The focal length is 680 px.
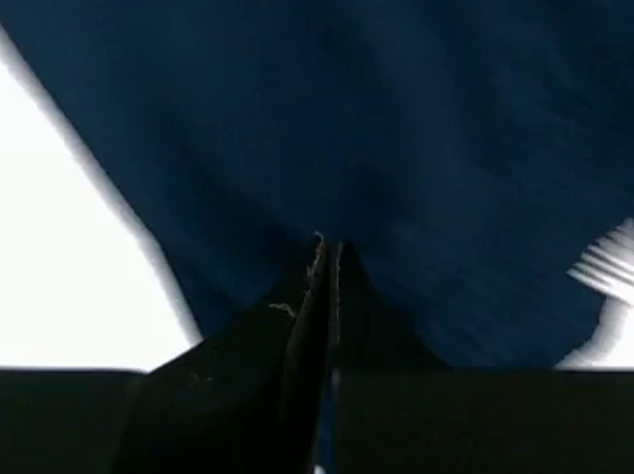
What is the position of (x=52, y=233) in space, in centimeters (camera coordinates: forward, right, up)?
(20.4, -7.7, 0.1)

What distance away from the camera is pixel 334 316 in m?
0.105

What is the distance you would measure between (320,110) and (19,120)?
8.2cm

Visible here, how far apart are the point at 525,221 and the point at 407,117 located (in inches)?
2.04

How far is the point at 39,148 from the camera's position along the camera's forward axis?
0.191 m

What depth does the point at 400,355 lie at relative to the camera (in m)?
0.087

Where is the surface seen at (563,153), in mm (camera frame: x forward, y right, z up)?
(201, 75, 25)

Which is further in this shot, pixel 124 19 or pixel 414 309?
pixel 414 309

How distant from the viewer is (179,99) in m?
0.181

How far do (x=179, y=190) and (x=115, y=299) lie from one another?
0.153 feet

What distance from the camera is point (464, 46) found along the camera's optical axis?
181 mm

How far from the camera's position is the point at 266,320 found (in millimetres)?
100

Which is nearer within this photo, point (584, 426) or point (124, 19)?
point (584, 426)

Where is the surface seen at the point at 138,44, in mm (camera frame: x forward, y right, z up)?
(175, -46, 50)

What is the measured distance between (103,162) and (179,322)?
0.196ft

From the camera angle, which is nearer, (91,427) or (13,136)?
(91,427)

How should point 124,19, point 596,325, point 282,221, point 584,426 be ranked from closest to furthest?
point 584,426 < point 124,19 < point 282,221 < point 596,325

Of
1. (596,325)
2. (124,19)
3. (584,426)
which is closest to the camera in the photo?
(584,426)

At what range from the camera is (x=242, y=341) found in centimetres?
9.3

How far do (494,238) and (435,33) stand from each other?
65mm

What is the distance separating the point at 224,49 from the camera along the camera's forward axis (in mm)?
178

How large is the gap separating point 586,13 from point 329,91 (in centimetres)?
7.7

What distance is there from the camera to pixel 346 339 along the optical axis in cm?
9.2
